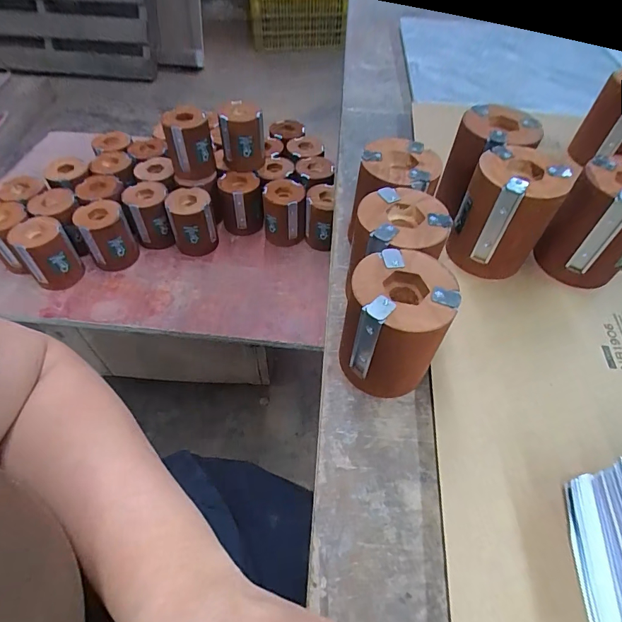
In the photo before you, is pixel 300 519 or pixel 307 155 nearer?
pixel 300 519

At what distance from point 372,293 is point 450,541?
0.582 feet

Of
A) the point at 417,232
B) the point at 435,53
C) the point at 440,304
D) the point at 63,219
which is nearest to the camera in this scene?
the point at 440,304

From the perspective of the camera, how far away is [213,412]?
105.0 cm

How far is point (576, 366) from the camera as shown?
14.17 inches

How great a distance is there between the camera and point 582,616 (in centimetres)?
24.5

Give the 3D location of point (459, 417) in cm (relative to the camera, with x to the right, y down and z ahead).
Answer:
(11.9, 8.5, 32.2)

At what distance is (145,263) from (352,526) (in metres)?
0.643

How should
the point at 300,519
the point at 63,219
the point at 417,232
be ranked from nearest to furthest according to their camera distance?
the point at 417,232
the point at 300,519
the point at 63,219

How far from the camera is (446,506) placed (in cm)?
28.7

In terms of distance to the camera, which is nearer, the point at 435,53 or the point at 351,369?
the point at 351,369

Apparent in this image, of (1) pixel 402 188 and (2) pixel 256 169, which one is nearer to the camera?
(1) pixel 402 188

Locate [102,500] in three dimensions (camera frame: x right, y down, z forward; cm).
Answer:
(-10.1, 9.1, 19.4)

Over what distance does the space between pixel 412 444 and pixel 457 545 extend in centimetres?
7.5

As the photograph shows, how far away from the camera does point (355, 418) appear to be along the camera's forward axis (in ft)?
1.097

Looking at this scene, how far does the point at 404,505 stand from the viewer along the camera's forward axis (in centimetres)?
29.5

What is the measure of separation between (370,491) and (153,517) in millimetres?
165

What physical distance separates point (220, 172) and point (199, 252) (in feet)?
0.544

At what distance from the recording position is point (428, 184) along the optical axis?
1.258 feet

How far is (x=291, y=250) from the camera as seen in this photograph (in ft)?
2.680

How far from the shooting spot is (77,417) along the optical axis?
9.02 inches

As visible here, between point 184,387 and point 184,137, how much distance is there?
645 millimetres

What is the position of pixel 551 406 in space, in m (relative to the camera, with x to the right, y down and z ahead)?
(0.201, 0.079, 0.335)
